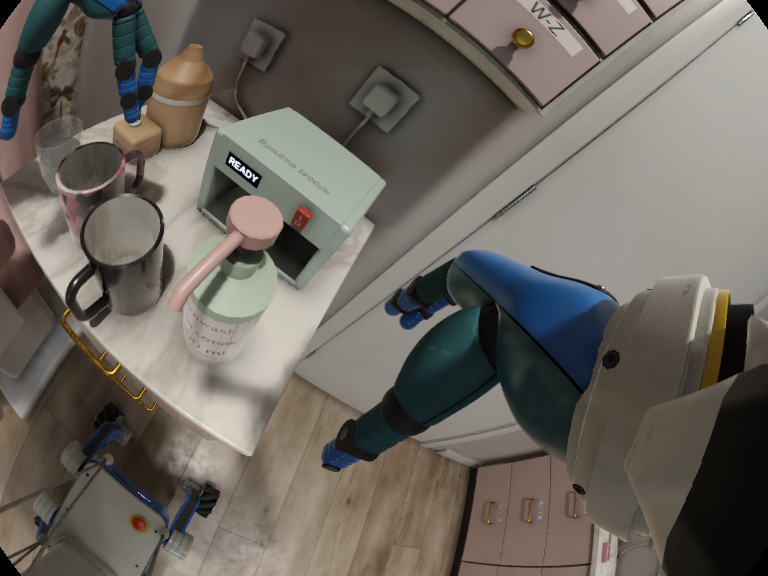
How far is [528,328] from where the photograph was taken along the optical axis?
2.50 inches

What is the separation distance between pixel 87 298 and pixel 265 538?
103.2cm

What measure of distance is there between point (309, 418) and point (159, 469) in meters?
0.65

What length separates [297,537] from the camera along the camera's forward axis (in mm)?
725

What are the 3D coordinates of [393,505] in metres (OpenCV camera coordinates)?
(0.044, 1.016, 1.029)

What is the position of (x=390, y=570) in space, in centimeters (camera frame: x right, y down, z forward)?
(3.0, 129.2, 80.8)

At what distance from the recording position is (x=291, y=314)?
331 millimetres

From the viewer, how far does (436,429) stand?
1.15m

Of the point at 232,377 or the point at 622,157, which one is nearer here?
the point at 232,377

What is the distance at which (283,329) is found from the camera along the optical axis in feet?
1.03

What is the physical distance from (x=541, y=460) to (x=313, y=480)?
107.8 cm

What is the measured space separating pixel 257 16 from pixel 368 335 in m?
0.82

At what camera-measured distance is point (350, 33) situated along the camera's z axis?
30.8 cm

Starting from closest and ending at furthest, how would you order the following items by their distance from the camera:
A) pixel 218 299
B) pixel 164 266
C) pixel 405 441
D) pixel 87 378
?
pixel 218 299
pixel 164 266
pixel 87 378
pixel 405 441

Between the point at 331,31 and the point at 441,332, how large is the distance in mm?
491

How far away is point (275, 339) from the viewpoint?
30.1 centimetres

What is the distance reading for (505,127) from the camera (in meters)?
0.36

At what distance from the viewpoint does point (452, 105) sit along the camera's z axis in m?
0.36

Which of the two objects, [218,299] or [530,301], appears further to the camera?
[218,299]

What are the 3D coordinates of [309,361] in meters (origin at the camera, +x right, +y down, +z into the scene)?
(-0.280, 0.276, 0.999)

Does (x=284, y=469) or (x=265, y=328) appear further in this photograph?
(x=284, y=469)

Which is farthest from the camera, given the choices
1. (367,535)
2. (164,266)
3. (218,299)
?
(367,535)

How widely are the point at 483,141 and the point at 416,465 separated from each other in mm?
1419
